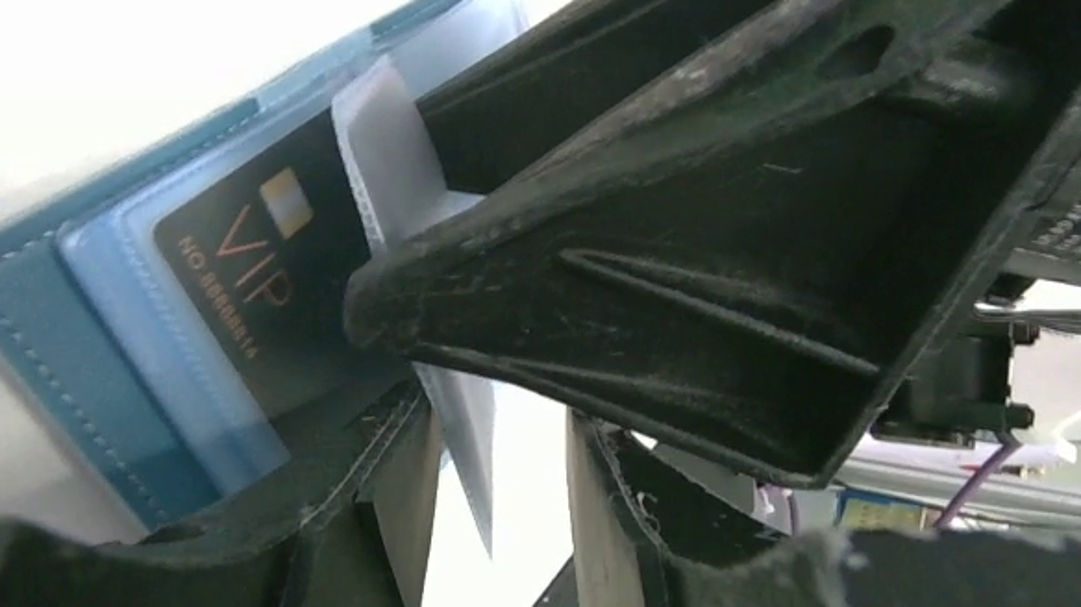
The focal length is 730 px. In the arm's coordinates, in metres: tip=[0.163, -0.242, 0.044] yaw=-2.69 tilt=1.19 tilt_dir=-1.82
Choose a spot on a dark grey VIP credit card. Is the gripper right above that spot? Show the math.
Dark grey VIP credit card: pixel (263, 250)
Going straight down, the gripper lands at: (498, 391)
Error right in the image ≈ -0.037 m
Error up in the image ≈ 0.028 m
Image right, in the arm's axes = (cos(yaw), sin(yaw)) = (cos(-2.69), sin(-2.69)) = (-0.900, -0.436)
Image up, in the arm's axes = (-sin(yaw), cos(yaw)) = (0.436, -0.900)
Move = error right × image right + error up × image up = -0.037 × (-0.900, -0.436) + 0.028 × (0.436, -0.900) = (0.046, -0.009) m
New position = tip + move = (0.163, -0.242) + (0.046, -0.009) = (0.209, -0.251) m
Length of the move = √(0.046² + (-0.009)²) = 0.047 m
Lined up (within 0.02 m)? 0.047 ≥ 0.02, so no
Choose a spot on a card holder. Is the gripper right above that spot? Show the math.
Card holder: pixel (41, 291)
Going straight down, the gripper lands at: (498, 391)
Error right in the image ≈ -0.071 m
Error up in the image ≈ 0.023 m
Image right, in the arm's axes = (cos(yaw), sin(yaw)) = (cos(-2.69), sin(-2.69)) = (-0.900, -0.436)
Image up, in the arm's axes = (-sin(yaw), cos(yaw)) = (0.436, -0.900)
Move = error right × image right + error up × image up = -0.071 × (-0.900, -0.436) + 0.023 × (0.436, -0.900) = (0.074, 0.010) m
New position = tip + move = (0.163, -0.242) + (0.074, 0.010) = (0.237, -0.232) m
Length of the move = √(0.074² + 0.010²) = 0.075 m
Lined up (within 0.02 m)? 0.075 ≥ 0.02, so no
